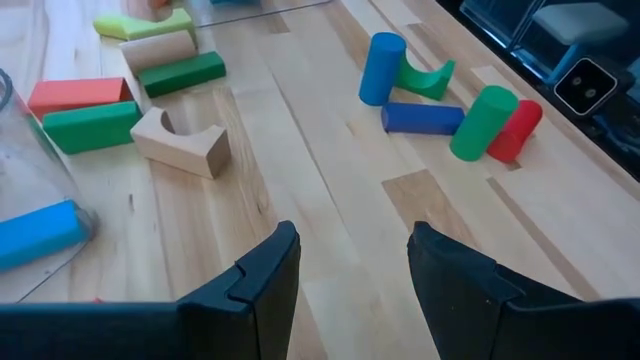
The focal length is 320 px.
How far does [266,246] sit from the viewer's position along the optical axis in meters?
0.084

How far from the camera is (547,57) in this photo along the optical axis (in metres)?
1.803

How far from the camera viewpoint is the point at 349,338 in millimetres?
191

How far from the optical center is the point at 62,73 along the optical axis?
29.6cm

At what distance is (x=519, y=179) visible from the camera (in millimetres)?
278

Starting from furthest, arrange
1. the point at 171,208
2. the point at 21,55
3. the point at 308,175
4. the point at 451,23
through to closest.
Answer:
the point at 451,23 > the point at 21,55 > the point at 308,175 > the point at 171,208

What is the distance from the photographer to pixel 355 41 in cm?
37.7

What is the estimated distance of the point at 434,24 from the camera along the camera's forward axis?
419 mm

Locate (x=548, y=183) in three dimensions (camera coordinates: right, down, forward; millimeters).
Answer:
(196, 0, 279)

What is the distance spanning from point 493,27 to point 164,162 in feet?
7.945

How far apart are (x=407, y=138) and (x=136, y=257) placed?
9.12 inches

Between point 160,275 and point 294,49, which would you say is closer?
point 160,275

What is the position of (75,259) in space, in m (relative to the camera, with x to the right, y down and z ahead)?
(-0.155, 0.048, 0.201)

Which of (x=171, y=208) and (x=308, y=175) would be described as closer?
(x=171, y=208)

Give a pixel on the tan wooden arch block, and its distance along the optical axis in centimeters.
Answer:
(184, 143), 22.6 centimeters

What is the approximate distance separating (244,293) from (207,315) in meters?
0.022

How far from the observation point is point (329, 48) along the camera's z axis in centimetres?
36.4

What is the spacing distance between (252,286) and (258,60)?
31.5 centimetres
